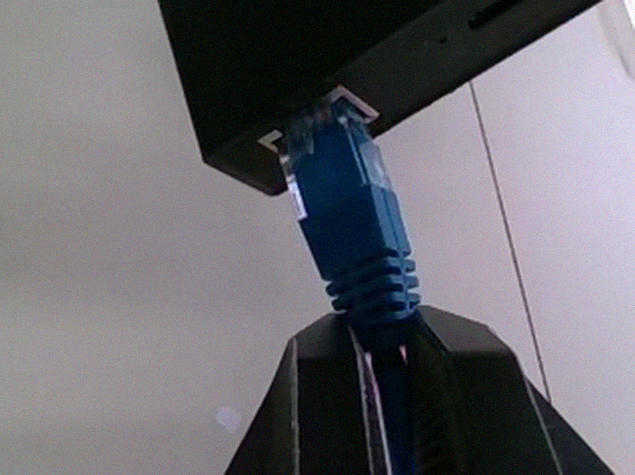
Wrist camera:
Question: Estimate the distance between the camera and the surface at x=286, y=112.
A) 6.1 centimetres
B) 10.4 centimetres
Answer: B

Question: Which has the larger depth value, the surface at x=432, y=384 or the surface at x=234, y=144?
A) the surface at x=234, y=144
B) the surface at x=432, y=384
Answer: A

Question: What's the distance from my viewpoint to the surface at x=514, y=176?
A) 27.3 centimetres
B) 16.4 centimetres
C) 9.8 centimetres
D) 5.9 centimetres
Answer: A

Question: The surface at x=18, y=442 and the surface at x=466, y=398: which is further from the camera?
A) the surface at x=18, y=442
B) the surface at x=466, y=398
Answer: A

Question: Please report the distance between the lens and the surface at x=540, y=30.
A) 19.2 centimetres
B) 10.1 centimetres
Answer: B

